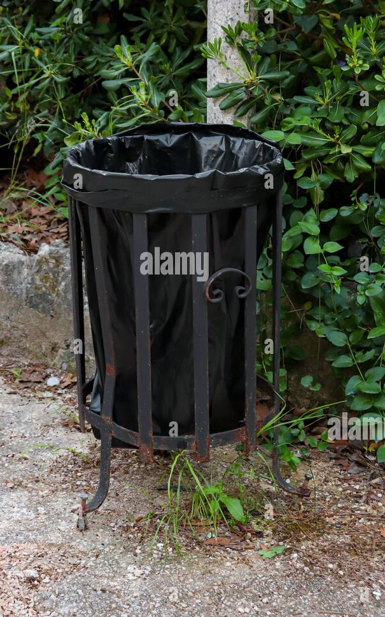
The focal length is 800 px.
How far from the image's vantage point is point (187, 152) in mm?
2745

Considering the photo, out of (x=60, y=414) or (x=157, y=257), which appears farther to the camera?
(x=60, y=414)

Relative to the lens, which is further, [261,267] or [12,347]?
[12,347]

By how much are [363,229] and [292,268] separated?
0.30m

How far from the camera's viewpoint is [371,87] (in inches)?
103

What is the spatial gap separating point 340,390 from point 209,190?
1.17 metres

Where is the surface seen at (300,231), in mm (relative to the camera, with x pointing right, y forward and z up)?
(370, 2755, 264)

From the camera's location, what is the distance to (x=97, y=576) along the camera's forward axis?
2.34 meters

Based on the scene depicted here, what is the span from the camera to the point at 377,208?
2.72m

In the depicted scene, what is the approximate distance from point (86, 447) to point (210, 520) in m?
0.66

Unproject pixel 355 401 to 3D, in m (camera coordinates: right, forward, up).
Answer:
(0.55, 2.76, -0.32)

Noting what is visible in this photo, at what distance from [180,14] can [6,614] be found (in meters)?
2.26

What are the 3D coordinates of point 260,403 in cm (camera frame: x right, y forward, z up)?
(26, 314, -37)

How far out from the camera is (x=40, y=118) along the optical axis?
3.67 metres

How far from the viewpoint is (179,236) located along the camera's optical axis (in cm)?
225

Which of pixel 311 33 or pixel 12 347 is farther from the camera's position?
pixel 12 347

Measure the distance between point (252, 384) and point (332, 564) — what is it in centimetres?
58

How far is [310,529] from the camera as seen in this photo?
8.39ft

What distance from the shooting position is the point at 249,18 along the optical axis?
9.10 ft

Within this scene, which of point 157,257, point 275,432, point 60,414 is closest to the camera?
point 157,257

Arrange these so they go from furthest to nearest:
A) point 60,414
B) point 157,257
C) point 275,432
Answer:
point 60,414 > point 275,432 > point 157,257

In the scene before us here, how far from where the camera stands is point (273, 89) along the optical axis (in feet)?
9.15

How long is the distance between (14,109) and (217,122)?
1385 millimetres
